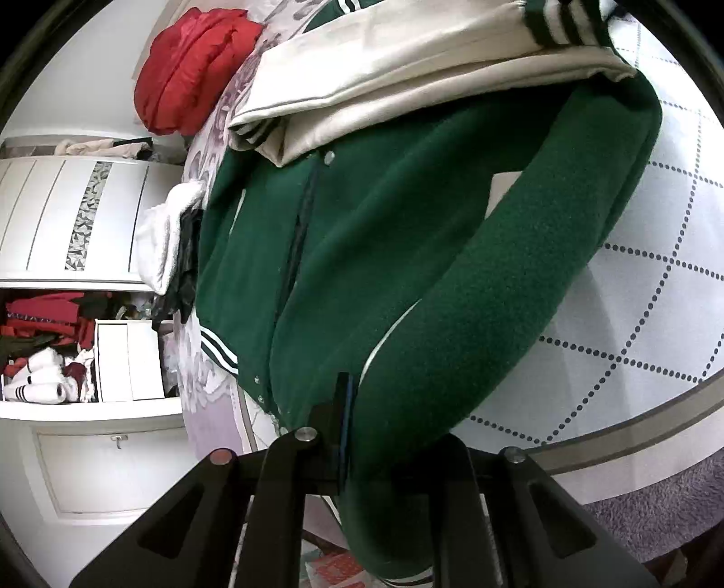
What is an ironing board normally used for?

Pressing clothes

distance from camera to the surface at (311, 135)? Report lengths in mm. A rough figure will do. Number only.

236

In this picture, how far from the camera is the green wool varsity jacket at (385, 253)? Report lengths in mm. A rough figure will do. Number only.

175

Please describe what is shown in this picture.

A black gripper is positioned at a green varsity jacket with cream sleeves, which lies on an ironing board in a room with white furniture and other clothing.

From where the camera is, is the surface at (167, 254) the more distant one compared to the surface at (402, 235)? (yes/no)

Yes

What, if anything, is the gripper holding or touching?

The gripper is holding part of the green fabric of a garment.

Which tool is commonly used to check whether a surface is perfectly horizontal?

A spirit level

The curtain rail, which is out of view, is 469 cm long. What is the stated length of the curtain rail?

469 cm

